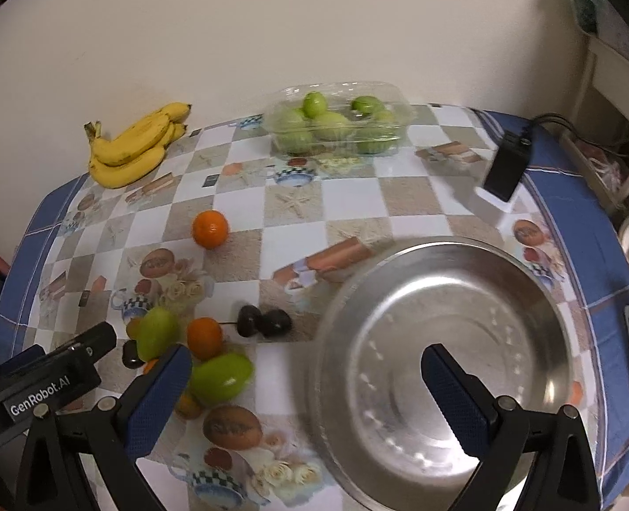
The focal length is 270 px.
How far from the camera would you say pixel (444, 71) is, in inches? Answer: ~13.7 in.
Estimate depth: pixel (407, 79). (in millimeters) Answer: ~370 mm.
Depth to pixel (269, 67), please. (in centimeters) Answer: ~35.6 cm.
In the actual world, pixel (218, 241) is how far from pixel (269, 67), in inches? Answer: ~12.1 in.
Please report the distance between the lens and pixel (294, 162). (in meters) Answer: ~0.339 m.
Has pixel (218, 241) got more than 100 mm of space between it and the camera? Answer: Yes.
